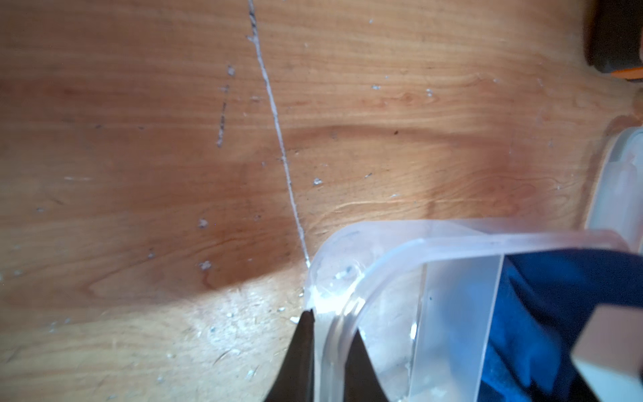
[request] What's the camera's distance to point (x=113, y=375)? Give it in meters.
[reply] 0.094 m.
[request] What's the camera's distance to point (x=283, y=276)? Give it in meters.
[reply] 0.115 m.
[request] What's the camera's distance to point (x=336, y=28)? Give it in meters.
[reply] 0.107 m.
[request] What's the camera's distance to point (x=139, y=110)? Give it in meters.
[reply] 0.084 m.
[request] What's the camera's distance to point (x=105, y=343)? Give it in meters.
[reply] 0.091 m.
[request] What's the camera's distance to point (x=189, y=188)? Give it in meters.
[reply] 0.094 m.
